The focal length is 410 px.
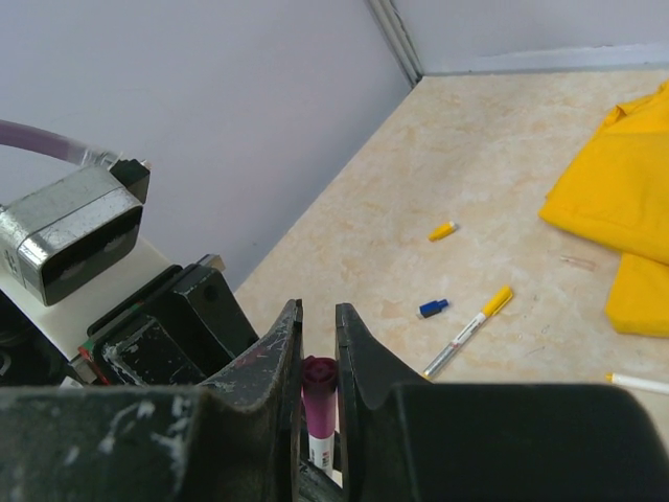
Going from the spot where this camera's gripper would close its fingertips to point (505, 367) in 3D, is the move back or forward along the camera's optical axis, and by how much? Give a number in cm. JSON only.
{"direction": "forward", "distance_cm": 26.2}

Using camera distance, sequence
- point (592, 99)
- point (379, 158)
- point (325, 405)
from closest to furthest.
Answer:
1. point (325, 405)
2. point (592, 99)
3. point (379, 158)

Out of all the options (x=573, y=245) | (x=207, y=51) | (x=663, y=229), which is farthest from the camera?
(x=207, y=51)

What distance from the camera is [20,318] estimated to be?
19.8 cm

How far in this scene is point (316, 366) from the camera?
0.13m

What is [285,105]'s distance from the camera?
0.78 metres

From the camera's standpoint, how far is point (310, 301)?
2.081 feet

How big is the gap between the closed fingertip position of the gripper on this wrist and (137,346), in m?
0.07

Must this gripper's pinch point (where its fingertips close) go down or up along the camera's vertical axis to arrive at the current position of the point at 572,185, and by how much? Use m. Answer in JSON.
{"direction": "up", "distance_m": 0.097}

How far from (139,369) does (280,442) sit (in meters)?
0.11

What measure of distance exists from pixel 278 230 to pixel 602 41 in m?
0.62

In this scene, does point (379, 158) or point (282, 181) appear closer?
point (379, 158)

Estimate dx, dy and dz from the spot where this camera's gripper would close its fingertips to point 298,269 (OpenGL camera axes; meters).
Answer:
(-0.058, -0.005, -0.552)

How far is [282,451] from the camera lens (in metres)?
0.07

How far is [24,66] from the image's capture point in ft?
1.81

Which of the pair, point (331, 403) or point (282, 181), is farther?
point (282, 181)

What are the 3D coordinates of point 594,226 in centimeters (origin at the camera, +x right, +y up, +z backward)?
(26.4, 2.8, -41.3)

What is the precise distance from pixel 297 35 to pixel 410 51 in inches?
10.43

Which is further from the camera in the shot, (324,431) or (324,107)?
(324,107)

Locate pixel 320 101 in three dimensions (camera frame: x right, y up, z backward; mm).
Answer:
(-28, 303, -814)

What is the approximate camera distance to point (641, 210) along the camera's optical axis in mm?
383

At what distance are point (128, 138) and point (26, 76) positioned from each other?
14.4 centimetres

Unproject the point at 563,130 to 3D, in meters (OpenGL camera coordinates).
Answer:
(0.314, 0.170, -0.554)

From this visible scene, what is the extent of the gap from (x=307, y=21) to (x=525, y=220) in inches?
21.29

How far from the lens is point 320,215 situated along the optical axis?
760 mm

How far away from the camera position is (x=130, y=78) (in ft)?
2.05

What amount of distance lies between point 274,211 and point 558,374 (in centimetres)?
59.3
